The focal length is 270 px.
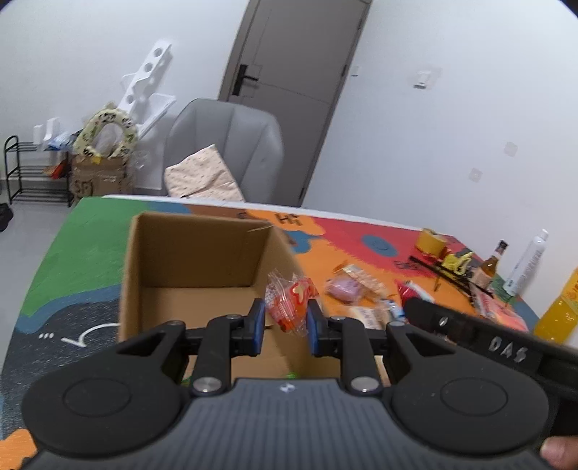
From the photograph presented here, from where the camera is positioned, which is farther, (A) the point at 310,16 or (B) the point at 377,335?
(A) the point at 310,16

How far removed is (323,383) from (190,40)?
1957mm

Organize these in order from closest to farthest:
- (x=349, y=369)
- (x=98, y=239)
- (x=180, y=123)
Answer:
(x=349, y=369)
(x=98, y=239)
(x=180, y=123)

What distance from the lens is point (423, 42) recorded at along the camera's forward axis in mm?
1039

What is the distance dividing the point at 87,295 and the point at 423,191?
4.221 ft

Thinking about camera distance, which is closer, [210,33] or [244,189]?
[244,189]

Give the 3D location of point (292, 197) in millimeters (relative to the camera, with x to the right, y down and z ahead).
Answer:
(52, -373, 2270)

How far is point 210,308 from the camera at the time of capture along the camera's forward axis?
29.0cm

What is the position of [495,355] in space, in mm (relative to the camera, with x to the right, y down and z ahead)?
(100, 55, 91)

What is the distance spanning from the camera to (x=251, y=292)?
329mm

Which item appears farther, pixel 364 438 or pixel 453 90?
pixel 453 90

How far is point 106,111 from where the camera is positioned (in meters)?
1.13

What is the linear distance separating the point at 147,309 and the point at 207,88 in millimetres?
1754

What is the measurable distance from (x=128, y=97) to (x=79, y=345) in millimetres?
1696

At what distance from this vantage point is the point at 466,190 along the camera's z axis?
912mm

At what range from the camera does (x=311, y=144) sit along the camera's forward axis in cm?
204.5

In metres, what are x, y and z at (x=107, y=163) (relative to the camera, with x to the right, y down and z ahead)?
(-1.071, -0.469, 1.306)

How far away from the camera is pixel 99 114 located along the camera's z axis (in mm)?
1119

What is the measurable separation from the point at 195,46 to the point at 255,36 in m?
0.41

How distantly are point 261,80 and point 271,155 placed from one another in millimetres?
1016

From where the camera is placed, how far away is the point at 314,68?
5.528 feet

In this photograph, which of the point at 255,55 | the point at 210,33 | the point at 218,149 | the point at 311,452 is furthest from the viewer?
the point at 255,55

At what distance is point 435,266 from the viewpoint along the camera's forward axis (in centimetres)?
59.8
